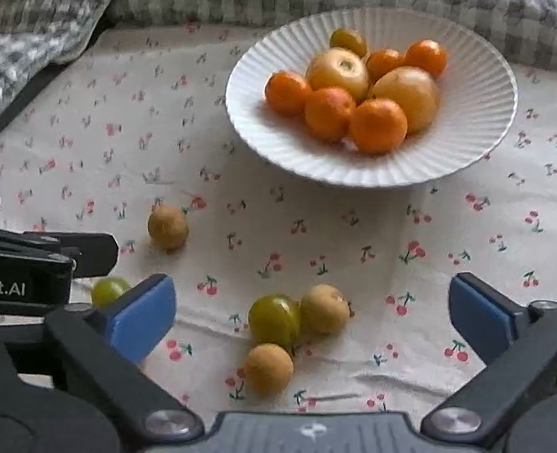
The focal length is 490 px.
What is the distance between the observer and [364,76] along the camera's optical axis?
0.349 metres

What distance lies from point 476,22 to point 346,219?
0.237 meters

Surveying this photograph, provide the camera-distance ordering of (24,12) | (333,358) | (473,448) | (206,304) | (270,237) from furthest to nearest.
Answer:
(24,12) → (270,237) → (206,304) → (333,358) → (473,448)

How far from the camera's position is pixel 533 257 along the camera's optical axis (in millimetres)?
281

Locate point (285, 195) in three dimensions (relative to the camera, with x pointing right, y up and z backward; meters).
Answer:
(0.004, 0.022, -0.337)

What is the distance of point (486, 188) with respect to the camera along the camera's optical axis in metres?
0.320

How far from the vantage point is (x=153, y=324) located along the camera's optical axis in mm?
115

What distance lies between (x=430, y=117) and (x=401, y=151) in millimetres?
35

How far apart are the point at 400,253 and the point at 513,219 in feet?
0.281

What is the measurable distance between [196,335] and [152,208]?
0.109 meters

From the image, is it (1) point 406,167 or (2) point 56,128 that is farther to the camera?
(2) point 56,128

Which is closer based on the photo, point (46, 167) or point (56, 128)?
point (46, 167)

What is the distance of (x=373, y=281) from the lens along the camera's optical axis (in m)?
0.286

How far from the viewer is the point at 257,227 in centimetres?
32.3

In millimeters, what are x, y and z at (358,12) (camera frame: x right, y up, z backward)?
(70, 190, -400)

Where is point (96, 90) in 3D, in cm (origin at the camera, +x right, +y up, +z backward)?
(-18.4, 13.1, -44.8)

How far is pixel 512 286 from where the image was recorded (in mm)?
272

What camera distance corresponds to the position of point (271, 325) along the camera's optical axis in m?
0.256

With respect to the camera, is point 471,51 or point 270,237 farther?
point 471,51

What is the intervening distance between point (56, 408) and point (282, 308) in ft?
0.663

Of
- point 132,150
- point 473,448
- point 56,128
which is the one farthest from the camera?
point 56,128

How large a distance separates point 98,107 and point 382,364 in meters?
0.342

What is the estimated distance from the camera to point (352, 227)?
312 millimetres
